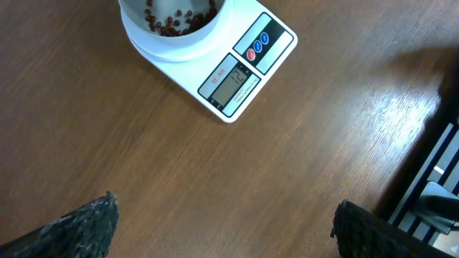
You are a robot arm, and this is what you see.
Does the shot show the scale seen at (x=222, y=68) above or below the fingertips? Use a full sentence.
The scale seen at (x=222, y=68) appears above the fingertips in the shot.

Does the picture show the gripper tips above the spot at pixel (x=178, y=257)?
Yes.

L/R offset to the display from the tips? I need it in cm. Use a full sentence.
To be in line with the display, the fingertips should slide 0.9 cm right.

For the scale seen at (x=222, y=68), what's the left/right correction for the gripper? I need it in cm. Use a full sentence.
With respect to the gripper tips, the lateral displacement of the scale is 0.9 cm left.

